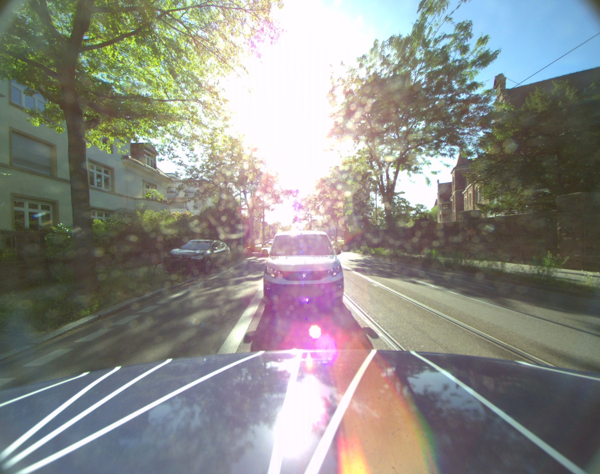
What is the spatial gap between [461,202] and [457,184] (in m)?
4.72

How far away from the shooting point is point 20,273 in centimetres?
666

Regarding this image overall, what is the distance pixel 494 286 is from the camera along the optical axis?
23.4 feet

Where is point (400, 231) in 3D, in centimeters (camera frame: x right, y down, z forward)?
(949, -52, 2074)

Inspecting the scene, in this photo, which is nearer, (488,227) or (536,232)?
(536,232)

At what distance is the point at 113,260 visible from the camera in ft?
33.1

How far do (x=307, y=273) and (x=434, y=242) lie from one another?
48.9 ft

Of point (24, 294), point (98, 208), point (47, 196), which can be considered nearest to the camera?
point (24, 294)

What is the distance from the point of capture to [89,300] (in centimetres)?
525

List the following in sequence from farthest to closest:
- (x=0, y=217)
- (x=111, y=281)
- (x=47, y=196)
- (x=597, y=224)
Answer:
1. (x=47, y=196)
2. (x=0, y=217)
3. (x=597, y=224)
4. (x=111, y=281)

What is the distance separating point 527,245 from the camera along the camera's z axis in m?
9.51

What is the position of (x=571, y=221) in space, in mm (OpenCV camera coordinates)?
(9915, -565, 7973)

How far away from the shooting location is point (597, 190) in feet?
37.5

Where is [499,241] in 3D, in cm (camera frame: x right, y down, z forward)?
(992, 21, 1085)

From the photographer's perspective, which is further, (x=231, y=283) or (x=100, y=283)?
(x=231, y=283)

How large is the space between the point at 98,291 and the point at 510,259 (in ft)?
52.3

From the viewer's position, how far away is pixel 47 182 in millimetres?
12025

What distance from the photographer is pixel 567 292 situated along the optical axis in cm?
566

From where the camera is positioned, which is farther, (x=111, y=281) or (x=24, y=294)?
(x=24, y=294)

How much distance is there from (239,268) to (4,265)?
8352mm

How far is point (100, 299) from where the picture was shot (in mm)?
5292

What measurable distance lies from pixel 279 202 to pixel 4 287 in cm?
3338

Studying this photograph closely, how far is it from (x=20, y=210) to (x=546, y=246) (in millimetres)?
24110
